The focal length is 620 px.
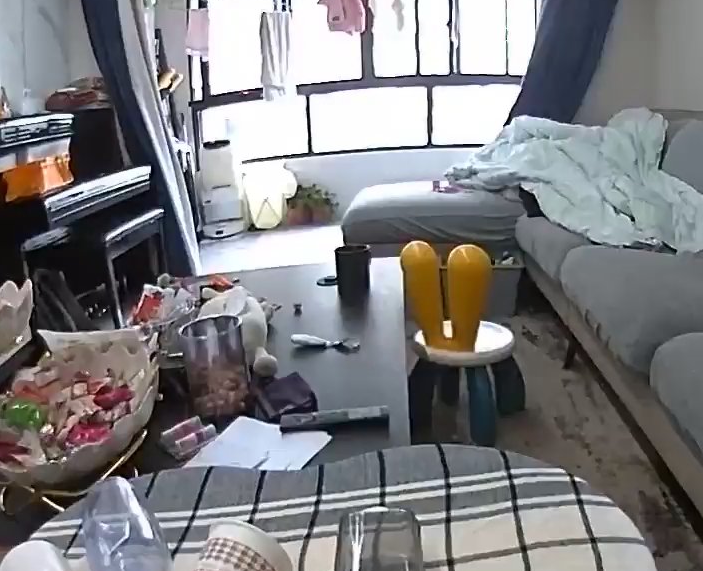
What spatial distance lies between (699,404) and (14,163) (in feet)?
8.830

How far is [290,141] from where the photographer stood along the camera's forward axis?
4.849 metres

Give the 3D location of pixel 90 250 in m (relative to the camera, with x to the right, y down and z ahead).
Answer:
(-1.176, -0.218, 2.631)

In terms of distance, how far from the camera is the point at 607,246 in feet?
5.669

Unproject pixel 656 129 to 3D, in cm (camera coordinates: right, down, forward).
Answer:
(129.0, -76.7, 246.1)

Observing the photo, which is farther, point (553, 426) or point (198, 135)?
point (198, 135)

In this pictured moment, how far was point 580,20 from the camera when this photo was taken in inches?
119.40

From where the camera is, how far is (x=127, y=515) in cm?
47.9

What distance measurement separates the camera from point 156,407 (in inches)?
37.91

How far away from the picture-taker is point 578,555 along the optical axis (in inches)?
16.95

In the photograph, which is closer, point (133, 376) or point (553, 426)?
point (133, 376)

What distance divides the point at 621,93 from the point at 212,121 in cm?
303.9

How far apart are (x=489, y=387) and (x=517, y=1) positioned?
3.875 m

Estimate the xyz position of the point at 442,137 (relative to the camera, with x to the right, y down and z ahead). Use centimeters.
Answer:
(67.9, -120.5, 482.9)

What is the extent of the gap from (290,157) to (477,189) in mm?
2410

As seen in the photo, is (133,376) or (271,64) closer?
(133,376)

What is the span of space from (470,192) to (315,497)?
2.331 m

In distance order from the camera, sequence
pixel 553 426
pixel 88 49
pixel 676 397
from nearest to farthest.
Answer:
pixel 676 397 < pixel 553 426 < pixel 88 49

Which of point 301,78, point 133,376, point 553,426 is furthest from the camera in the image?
point 301,78

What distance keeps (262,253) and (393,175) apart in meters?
1.469

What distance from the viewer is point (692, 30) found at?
2563 millimetres

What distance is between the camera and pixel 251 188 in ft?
15.780

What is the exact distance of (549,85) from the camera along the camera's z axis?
10.359 ft
